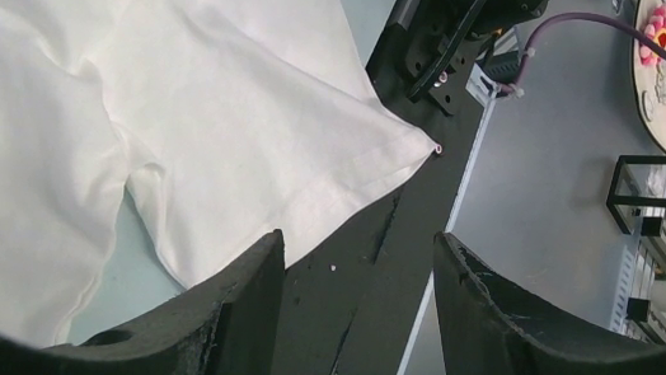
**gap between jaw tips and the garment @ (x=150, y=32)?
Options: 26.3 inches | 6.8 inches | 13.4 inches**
6.8 inches

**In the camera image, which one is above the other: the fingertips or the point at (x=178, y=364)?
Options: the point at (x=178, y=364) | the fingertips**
the fingertips

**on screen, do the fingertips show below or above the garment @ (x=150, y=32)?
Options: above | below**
below

